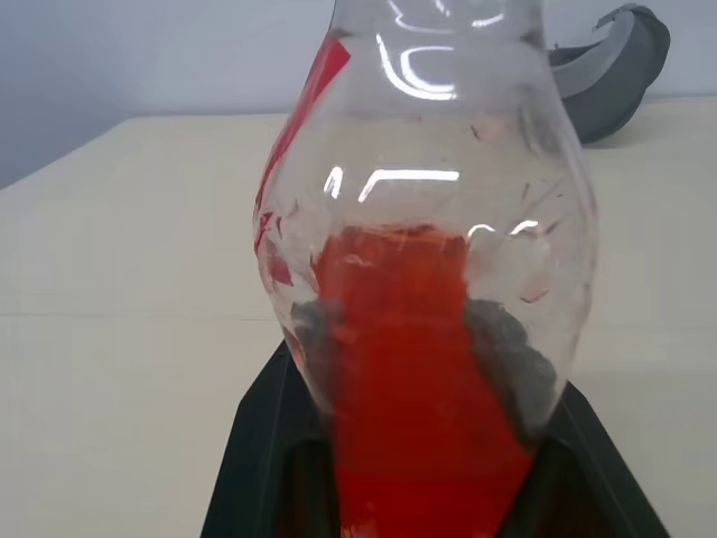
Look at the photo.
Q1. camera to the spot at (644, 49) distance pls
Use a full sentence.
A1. The estimated depth of the spot at (644, 49) from the camera is 30.9 centimetres.

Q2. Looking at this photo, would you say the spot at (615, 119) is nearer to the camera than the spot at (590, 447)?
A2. nope

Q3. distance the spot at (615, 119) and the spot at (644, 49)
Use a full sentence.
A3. Measured point to point, the spot at (615, 119) and the spot at (644, 49) are 4.8 centimetres apart.

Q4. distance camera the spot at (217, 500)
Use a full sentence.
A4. Looking through the camera, the spot at (217, 500) is about 5.6 centimetres away.

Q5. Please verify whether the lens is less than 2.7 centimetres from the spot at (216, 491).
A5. nope

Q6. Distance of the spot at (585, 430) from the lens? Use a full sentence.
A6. The depth of the spot at (585, 430) is 6.6 centimetres.

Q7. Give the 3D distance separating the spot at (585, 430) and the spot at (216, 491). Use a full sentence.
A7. The 3D distance between the spot at (585, 430) and the spot at (216, 491) comes to 5.4 centimetres.

